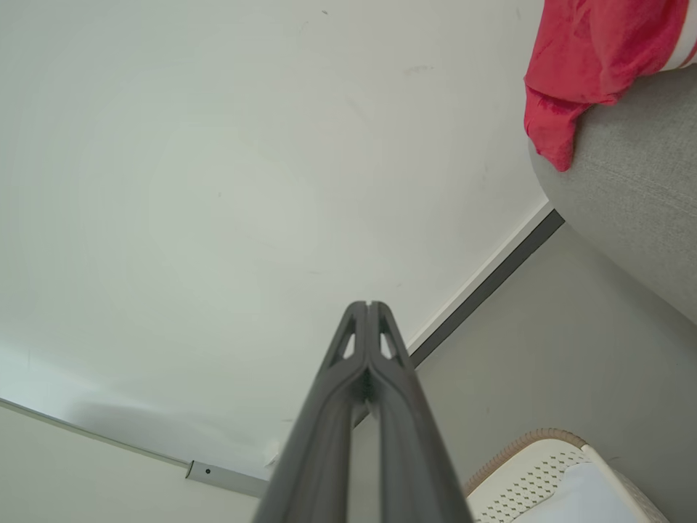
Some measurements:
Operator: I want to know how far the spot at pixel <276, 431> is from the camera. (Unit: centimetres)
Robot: Roughly 103.7 centimetres
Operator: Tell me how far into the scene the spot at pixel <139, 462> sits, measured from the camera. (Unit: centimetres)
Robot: Roughly 84.6 centimetres
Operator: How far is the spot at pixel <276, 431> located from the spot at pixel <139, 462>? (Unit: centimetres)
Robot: Roughly 35.0 centimetres
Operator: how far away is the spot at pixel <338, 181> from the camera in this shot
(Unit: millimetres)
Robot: Roughly 688 millimetres
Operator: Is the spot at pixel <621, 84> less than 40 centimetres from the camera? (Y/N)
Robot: Y
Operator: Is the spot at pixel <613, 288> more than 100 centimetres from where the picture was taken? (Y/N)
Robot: N
